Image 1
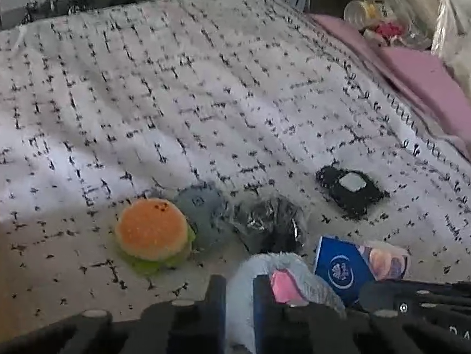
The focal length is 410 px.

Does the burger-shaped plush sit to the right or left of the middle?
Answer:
left
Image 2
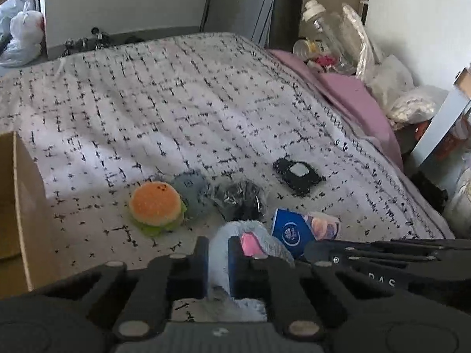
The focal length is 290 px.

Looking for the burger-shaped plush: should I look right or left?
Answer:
left
